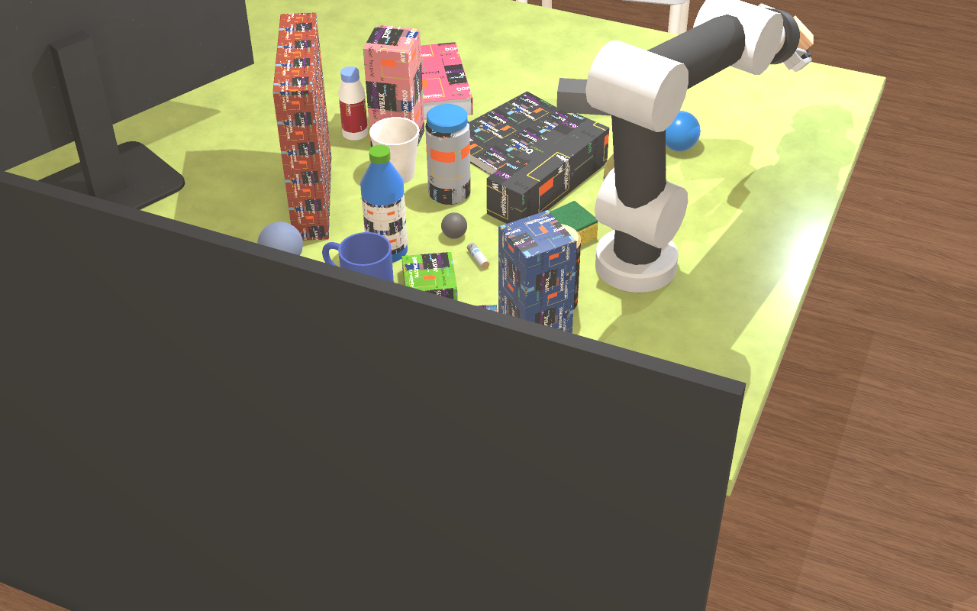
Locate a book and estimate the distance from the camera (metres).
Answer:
[511,130], 2.150 metres

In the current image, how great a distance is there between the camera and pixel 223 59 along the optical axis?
208.9 cm

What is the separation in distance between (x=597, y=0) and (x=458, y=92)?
192.0 centimetres

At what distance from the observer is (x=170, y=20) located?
1982 mm

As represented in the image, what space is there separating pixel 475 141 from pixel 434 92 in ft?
0.475

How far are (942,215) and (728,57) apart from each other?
161.0 cm

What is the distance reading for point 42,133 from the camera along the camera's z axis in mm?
1926

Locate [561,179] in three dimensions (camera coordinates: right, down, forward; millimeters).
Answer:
(114, -196, 2009)

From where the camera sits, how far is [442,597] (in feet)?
5.894

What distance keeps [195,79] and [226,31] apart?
9.1 centimetres

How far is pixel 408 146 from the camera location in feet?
6.615

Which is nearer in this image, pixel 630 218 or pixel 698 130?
pixel 630 218

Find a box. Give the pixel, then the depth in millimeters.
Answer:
(430, 273), 1861 millimeters

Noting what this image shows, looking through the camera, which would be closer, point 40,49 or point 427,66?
point 40,49

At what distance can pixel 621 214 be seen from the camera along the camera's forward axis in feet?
5.920

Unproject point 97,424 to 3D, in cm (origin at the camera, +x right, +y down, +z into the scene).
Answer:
(-57.1, 17.3, 188.2)

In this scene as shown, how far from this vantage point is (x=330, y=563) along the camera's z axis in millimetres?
1861

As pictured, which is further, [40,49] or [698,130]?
[698,130]

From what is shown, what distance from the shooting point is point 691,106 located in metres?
2.233
